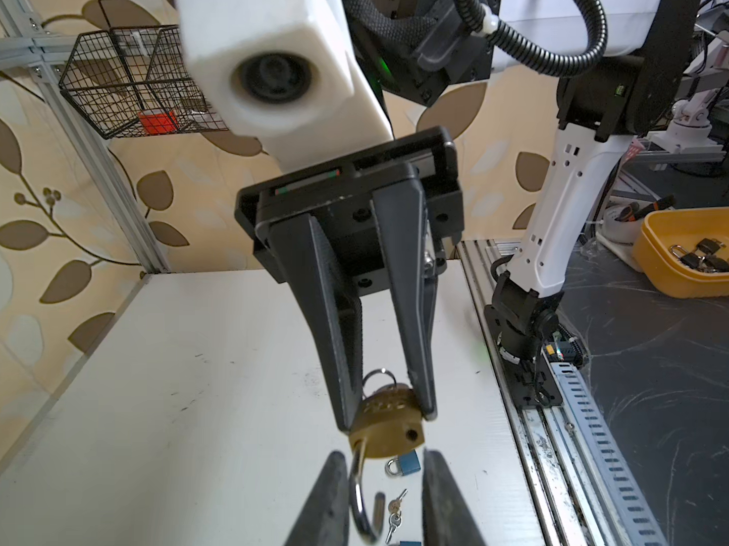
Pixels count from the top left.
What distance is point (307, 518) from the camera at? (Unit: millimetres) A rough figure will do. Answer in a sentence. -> Relative to the camera, point (307, 518) sits at a depth of 69 millimetres.
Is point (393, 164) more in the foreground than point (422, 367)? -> No
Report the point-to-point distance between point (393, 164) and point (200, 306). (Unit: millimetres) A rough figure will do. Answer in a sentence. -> The distance from point (393, 164) to point (200, 306) is 674 millimetres.
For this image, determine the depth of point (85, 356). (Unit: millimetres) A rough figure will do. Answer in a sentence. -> Point (85, 356) is at a depth of 662 millimetres.
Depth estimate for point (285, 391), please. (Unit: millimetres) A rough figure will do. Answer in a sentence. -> Measured from the camera, point (285, 391) is 542 millimetres away.
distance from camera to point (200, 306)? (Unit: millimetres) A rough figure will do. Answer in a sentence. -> Point (200, 306) is at a depth of 713 millimetres.
